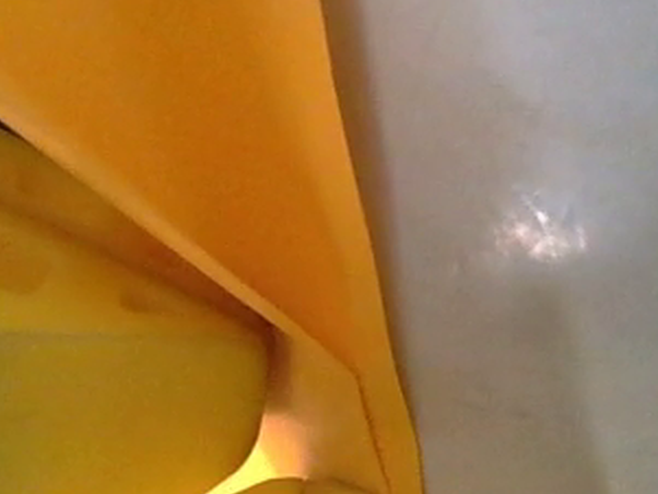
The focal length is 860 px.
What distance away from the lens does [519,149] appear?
0.201ft

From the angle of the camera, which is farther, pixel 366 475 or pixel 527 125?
pixel 366 475

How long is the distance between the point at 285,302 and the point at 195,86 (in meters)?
0.021

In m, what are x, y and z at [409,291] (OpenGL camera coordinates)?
(0.007, -0.004, -0.074)

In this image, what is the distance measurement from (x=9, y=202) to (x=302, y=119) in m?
0.031

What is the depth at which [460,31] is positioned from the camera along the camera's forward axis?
61mm

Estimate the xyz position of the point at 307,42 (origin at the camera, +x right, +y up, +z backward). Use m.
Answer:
(-0.002, 0.017, -0.070)

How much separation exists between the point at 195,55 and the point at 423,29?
2.0cm

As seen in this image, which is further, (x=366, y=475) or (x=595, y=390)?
(x=366, y=475)

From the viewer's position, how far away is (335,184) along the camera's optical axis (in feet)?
0.241

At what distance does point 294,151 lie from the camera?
0.241 ft

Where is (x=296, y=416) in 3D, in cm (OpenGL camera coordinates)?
(-0.3, -1.7, -8.9)

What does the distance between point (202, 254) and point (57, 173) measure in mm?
24

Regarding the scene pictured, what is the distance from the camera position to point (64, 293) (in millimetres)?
71

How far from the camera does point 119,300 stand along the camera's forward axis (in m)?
0.075

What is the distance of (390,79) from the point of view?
6.7cm

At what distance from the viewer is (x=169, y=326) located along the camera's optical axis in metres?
0.075

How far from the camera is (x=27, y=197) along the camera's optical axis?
8.5cm
